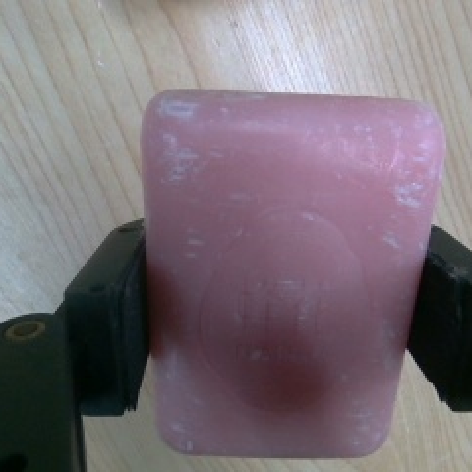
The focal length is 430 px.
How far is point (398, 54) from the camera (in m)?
0.144
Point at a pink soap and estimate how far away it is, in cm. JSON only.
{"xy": [292, 179], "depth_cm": 7.0}
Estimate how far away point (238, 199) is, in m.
0.071
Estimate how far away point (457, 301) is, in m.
0.074
